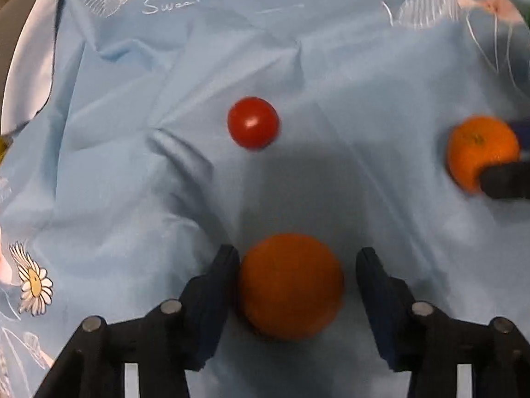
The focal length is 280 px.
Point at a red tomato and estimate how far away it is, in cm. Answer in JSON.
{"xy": [253, 122], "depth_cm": 15.8}
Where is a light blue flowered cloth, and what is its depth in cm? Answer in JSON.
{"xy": [348, 56], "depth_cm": 18.6}
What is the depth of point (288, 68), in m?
0.176
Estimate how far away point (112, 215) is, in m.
0.135
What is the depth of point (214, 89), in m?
0.167
